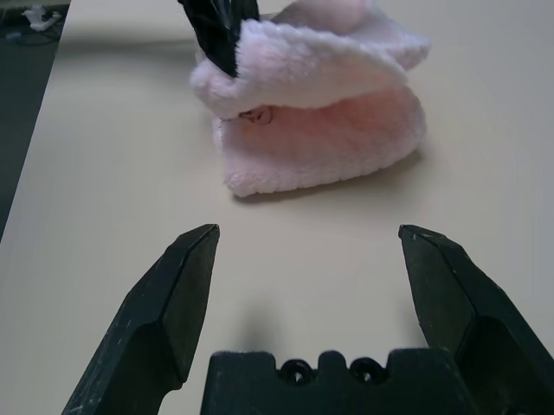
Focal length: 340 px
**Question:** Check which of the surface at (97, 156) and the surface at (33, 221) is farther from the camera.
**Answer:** surface at (97, 156)

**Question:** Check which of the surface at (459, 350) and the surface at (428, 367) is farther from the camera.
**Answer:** surface at (459, 350)

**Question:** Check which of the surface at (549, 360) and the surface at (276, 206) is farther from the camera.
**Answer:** surface at (276, 206)

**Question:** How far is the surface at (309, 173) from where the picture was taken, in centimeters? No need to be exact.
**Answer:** 20

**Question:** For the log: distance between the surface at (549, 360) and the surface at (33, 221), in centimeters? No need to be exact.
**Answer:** 22

